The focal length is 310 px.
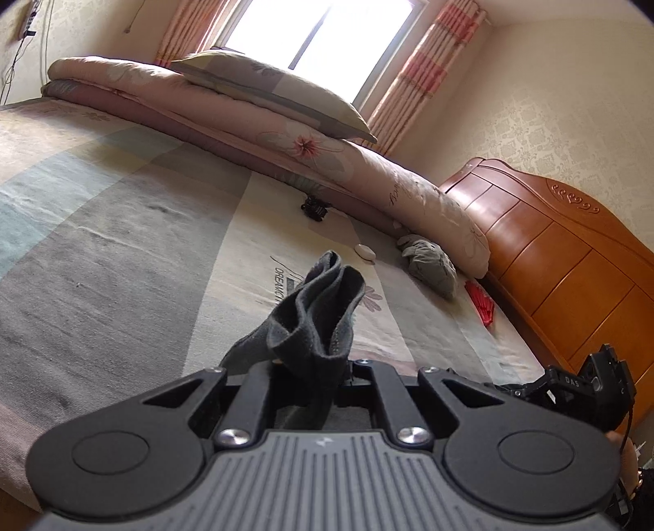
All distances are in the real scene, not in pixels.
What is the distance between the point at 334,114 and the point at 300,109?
0.113 m

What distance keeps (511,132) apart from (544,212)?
0.791 meters

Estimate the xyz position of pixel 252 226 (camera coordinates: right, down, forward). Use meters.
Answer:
(-0.137, -0.095, 0.572)

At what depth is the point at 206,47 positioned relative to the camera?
5.854 feet

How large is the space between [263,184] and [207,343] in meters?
0.610

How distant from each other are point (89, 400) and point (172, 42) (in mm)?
2638

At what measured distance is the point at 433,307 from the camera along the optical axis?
718 millimetres

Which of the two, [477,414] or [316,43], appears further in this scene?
[316,43]

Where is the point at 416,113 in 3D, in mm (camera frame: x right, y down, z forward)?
(796, -1392, 2269)

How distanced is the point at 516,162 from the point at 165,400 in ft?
6.506

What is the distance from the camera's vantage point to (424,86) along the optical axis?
213.5 cm

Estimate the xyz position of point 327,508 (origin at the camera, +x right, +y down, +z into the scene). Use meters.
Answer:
(0.001, 0.039, 0.040)

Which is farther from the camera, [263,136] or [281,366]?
[263,136]

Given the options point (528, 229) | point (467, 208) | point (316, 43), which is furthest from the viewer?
point (316, 43)

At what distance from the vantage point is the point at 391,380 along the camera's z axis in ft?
0.283

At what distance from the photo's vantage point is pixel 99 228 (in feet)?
1.100

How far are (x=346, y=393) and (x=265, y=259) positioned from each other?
16.84 inches

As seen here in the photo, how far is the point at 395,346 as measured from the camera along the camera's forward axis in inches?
19.37

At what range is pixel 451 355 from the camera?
556 mm

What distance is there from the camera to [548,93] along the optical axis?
127.3 cm

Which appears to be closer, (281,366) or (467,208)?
(281,366)

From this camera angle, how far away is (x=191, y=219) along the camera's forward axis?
1.565 feet

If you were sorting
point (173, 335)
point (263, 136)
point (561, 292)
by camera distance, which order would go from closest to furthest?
point (173, 335) < point (263, 136) < point (561, 292)
